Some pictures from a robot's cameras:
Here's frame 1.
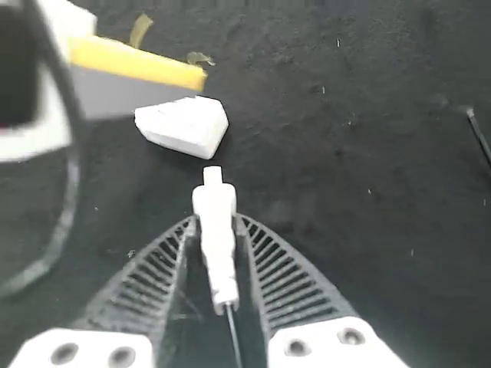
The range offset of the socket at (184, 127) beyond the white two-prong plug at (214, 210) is 7.4 centimeters.
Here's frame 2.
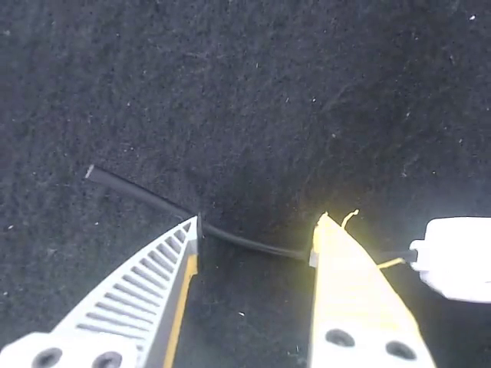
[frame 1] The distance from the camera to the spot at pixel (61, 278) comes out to 19.4 centimeters.
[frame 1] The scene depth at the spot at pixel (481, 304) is 16.3 centimeters.
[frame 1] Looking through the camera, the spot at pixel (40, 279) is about 19.5 centimeters away.
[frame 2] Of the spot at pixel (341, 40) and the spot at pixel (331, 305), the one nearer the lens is the spot at pixel (331, 305).
